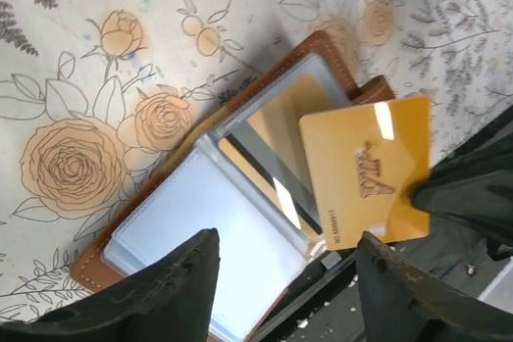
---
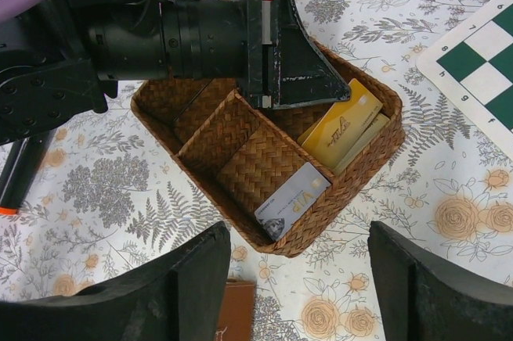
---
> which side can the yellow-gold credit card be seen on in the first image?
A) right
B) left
A
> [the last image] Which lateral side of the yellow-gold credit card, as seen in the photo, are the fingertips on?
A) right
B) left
B
